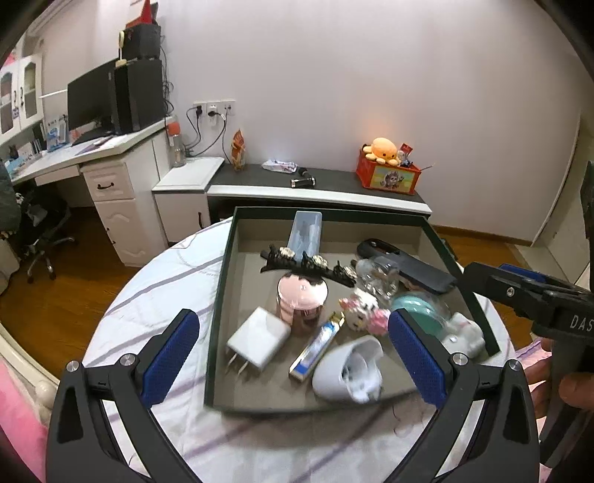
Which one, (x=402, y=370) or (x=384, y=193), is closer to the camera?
(x=402, y=370)

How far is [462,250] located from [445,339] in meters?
1.81

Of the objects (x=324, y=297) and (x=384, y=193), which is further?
(x=384, y=193)

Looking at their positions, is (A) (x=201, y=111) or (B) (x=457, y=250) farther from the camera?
(B) (x=457, y=250)

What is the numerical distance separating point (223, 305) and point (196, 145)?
4.228ft

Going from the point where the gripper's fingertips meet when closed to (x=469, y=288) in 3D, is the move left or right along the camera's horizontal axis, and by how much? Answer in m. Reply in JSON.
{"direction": "right", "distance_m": 0.112}

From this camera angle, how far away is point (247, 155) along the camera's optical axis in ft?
4.16

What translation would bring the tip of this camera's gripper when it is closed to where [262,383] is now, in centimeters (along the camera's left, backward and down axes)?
(2.6, -4.9, 9.1)

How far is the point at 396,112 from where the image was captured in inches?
42.26

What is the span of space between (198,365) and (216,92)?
129.6 centimetres

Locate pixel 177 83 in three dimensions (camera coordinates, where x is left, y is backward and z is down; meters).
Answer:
(0.644, -0.931, -0.912)

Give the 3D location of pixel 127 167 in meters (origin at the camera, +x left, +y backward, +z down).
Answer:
(0.694, -0.746, -0.325)

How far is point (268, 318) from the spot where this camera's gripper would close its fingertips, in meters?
0.09

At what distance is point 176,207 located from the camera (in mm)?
1050

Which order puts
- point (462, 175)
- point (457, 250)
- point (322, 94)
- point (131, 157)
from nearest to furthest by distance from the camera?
point (131, 157)
point (322, 94)
point (462, 175)
point (457, 250)

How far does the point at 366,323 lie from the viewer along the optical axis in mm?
206

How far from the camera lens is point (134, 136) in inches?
29.42

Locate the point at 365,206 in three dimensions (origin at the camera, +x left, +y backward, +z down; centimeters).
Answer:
(-36.1, -105.8, -18.7)

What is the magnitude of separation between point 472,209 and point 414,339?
2.09 m

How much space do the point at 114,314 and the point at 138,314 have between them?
0.04 metres

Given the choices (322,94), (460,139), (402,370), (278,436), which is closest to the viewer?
(278,436)

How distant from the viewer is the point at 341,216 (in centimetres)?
30.4

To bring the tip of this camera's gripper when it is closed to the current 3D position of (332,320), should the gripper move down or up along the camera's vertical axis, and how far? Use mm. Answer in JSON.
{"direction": "down", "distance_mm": 40}

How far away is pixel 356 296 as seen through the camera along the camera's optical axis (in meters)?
0.21

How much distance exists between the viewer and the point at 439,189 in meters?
1.39

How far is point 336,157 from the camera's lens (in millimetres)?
1283

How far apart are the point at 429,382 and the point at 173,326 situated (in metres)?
0.11
